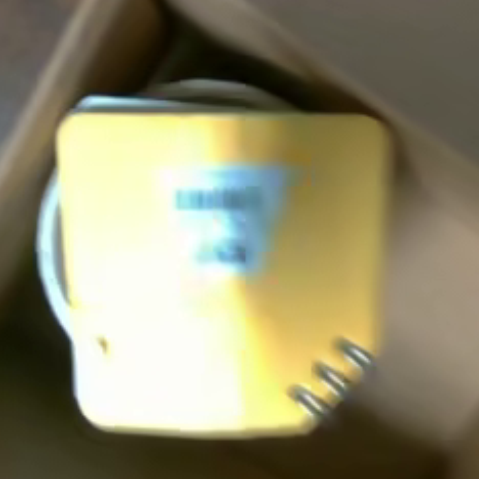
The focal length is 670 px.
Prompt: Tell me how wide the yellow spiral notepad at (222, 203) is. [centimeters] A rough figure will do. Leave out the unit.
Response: 8

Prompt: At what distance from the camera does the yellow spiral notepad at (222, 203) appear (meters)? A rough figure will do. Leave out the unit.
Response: 0.16

